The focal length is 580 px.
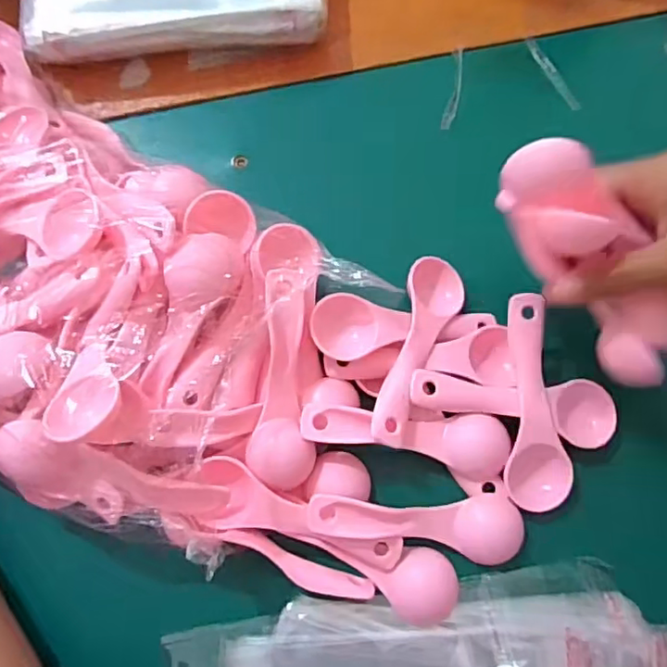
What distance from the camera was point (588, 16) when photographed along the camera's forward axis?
0.39 m

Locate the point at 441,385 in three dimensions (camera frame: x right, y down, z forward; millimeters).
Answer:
(58, 28, 311)

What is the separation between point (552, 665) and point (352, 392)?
0.17 meters

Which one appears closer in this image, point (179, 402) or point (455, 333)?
point (179, 402)

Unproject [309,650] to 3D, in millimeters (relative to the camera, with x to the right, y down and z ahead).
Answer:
(-12, 160, 289)

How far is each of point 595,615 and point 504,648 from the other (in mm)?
51

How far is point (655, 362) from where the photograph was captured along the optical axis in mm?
271

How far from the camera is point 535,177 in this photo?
26.0cm

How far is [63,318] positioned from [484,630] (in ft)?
0.86

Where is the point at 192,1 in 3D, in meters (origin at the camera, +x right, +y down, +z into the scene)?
(-0.089, -0.209, 0.367)

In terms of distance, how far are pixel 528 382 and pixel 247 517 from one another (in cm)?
16.3

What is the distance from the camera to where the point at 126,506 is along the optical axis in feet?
0.94

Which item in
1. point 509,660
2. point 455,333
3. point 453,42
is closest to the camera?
point 509,660

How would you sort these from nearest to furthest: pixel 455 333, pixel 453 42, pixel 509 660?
pixel 509 660, pixel 455 333, pixel 453 42

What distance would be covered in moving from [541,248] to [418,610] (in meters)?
0.19

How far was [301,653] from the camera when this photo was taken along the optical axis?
28.9 centimetres

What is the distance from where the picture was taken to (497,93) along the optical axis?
0.41 meters

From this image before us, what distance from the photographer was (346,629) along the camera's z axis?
293 millimetres

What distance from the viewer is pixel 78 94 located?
39.0 centimetres

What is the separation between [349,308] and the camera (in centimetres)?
31.3

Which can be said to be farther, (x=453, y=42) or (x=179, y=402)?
(x=453, y=42)

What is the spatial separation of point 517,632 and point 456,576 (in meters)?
0.04

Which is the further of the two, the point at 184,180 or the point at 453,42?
the point at 453,42
